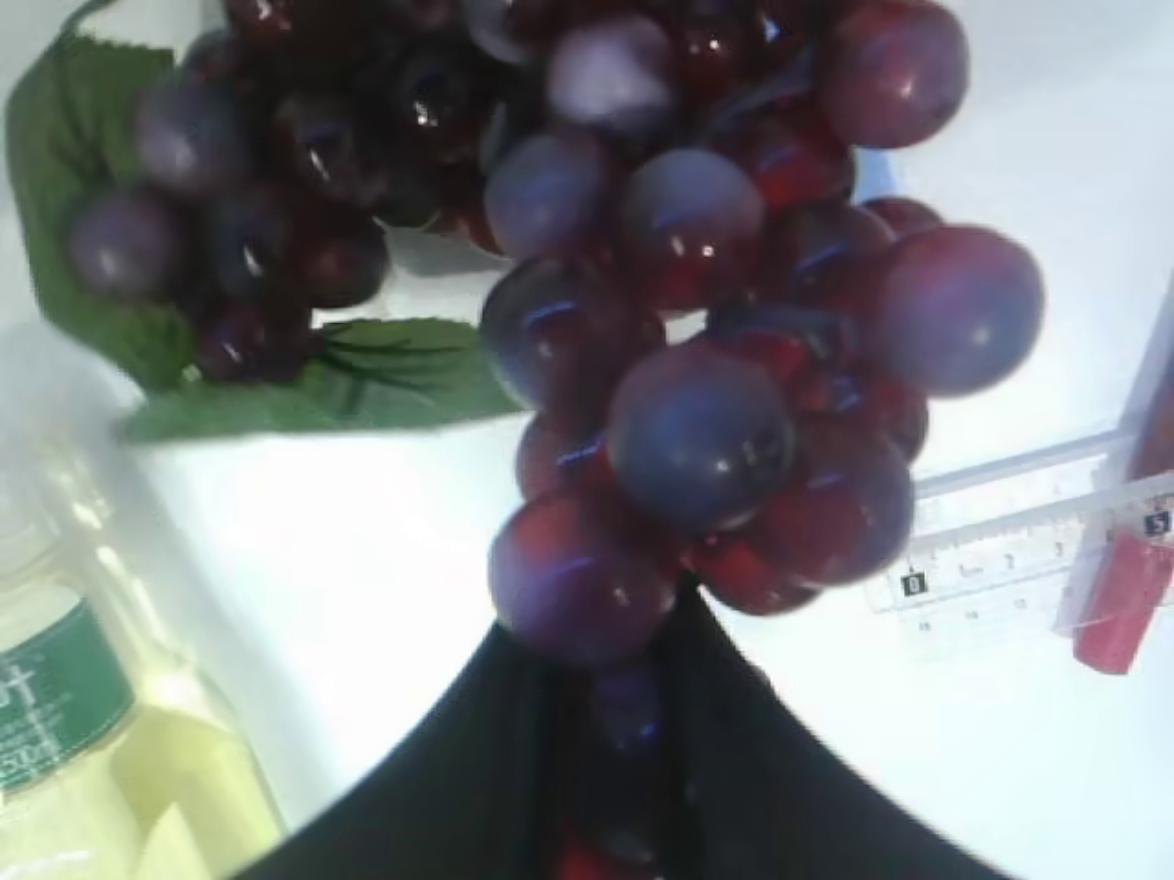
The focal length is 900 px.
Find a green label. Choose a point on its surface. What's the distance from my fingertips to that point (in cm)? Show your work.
Where the fingertips would meet: pixel (605, 647), depth ≈ 12.0 cm
Green label: pixel (66, 695), depth ≈ 19.0 cm
Ahead = object depth − fingertip depth = 19.0 − 12.0 = 7.0 cm
Right of the fingertips ≈ -11.1 cm
Down from the fingertips ≈ 2.8 cm
Total distance = √(ahead² + right² + down²) = √(7.0² + (-11.1)² + 2.8²) = 13.4 cm
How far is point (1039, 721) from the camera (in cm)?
21.9
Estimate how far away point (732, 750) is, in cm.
7.8
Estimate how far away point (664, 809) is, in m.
0.092
